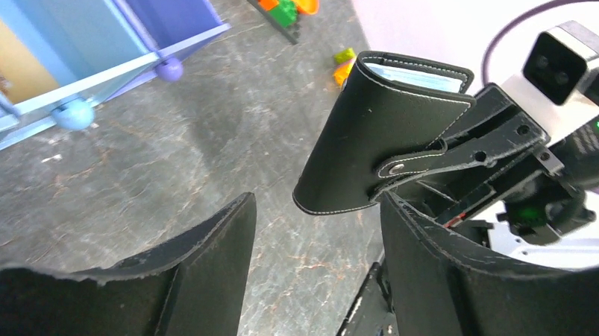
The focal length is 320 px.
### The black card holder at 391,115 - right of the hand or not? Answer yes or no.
yes

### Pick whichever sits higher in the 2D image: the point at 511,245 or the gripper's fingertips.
the gripper's fingertips

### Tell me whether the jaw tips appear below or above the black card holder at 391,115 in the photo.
below

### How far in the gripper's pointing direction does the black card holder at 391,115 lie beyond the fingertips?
about 3.5 cm

